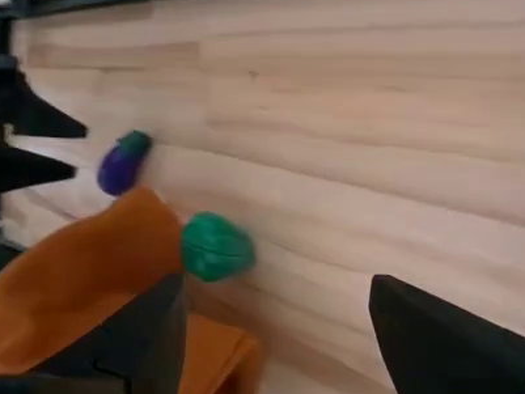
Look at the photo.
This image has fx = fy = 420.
To grab the orange cloth located at (64, 286), do I steer left or right? I'd say left.
Estimate the camera's range to the orange cloth located at (64, 286). It's about 27.4 cm away.
